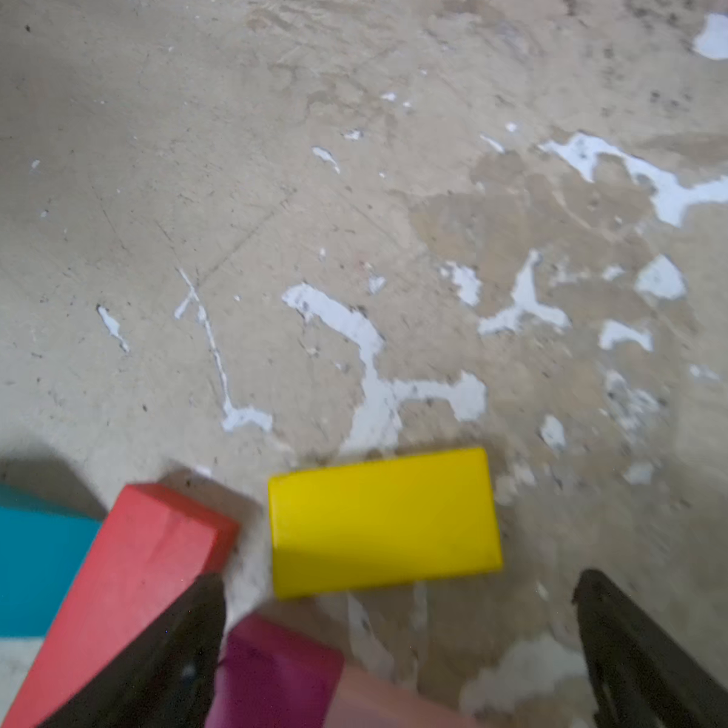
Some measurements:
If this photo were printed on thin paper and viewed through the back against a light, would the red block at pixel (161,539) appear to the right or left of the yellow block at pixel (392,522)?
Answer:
right
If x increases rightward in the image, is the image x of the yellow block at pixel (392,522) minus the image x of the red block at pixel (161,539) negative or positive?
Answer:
positive
